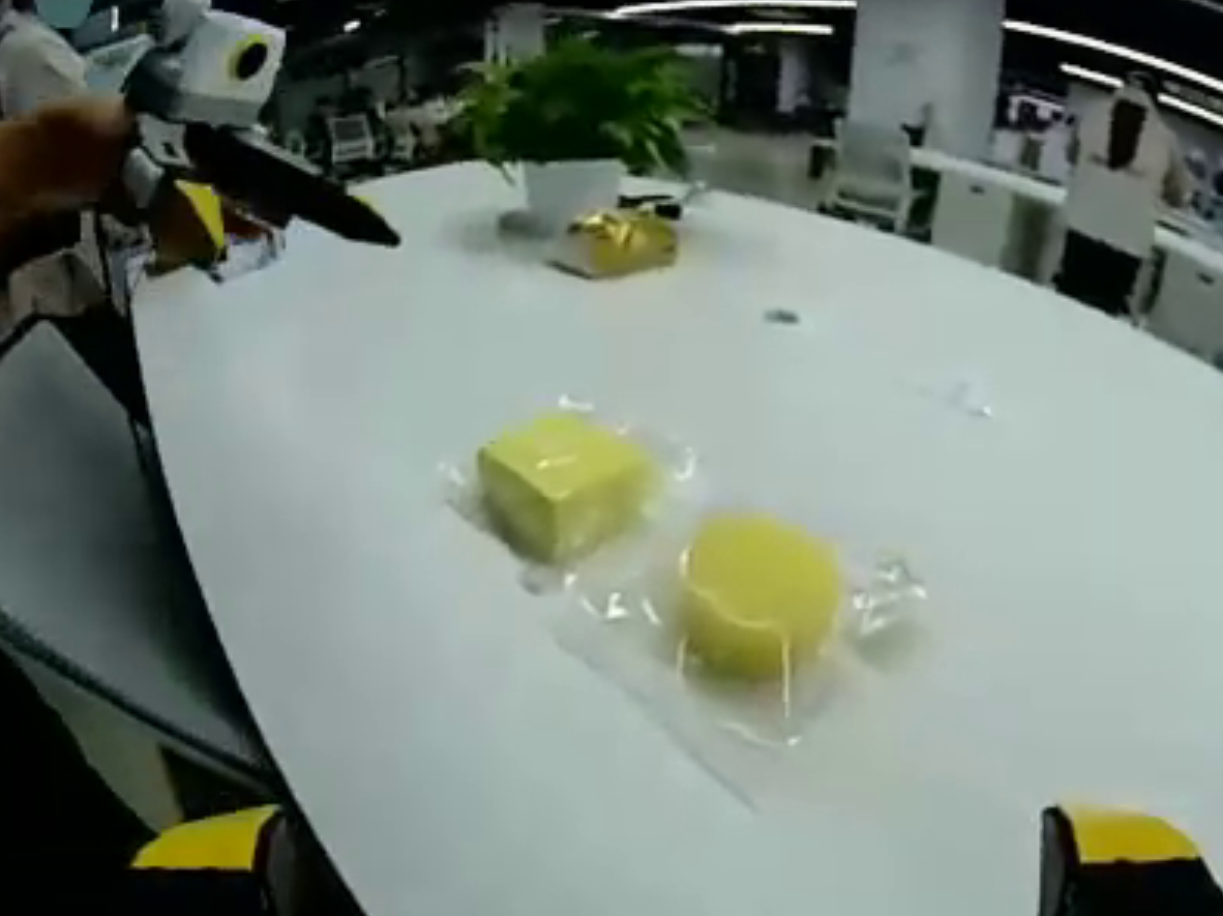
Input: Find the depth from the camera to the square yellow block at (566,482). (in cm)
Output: It's 35.4 cm away.
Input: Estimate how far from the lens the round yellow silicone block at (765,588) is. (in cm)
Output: Looks like 29.9 cm.
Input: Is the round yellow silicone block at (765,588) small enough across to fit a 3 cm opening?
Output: no
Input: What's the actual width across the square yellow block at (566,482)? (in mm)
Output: Around 93 mm across.
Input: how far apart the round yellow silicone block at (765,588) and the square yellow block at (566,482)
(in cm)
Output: 12.5 cm
